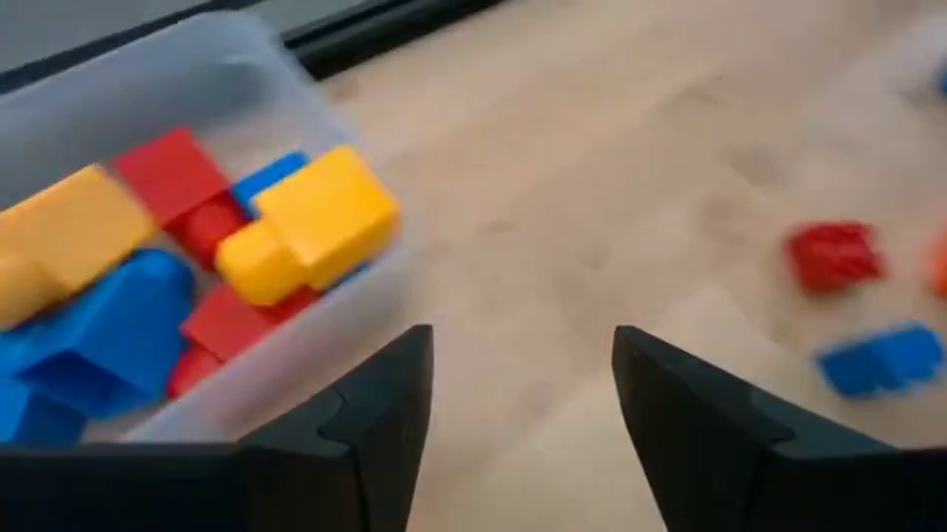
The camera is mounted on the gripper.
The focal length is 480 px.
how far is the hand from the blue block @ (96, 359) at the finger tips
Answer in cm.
13.1

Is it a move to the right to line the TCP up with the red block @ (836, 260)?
Yep

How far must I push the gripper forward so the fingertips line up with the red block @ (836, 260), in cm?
12.2

